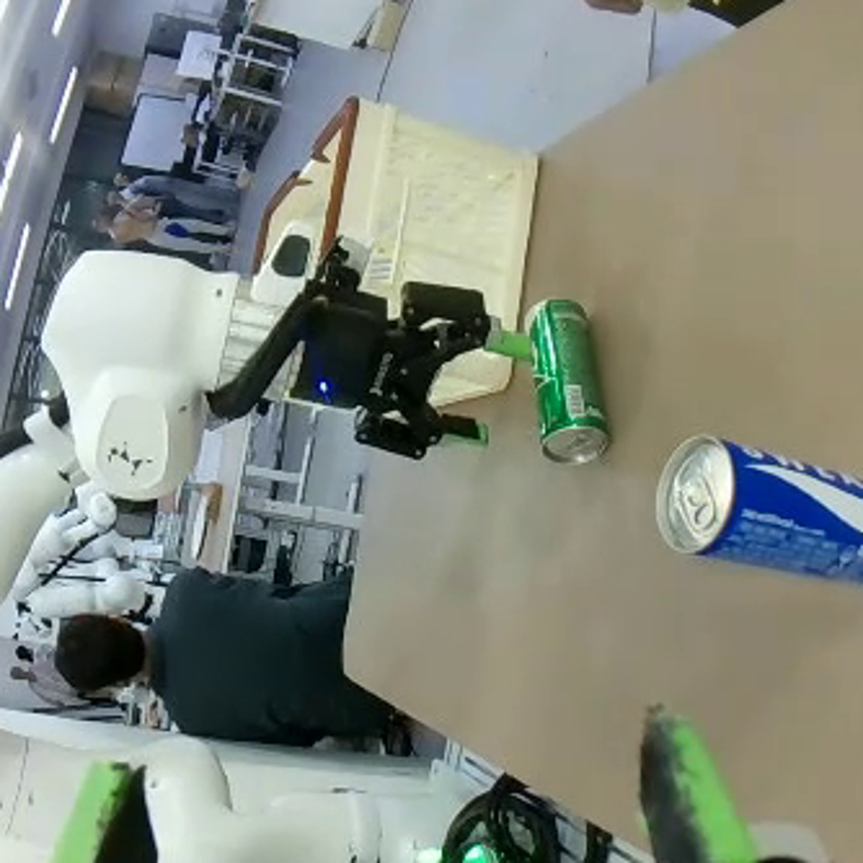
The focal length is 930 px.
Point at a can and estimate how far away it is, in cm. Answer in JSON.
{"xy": [742, 505], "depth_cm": 37.8}
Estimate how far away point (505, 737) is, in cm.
78.1
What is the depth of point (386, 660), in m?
1.075
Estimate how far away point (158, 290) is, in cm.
60.6
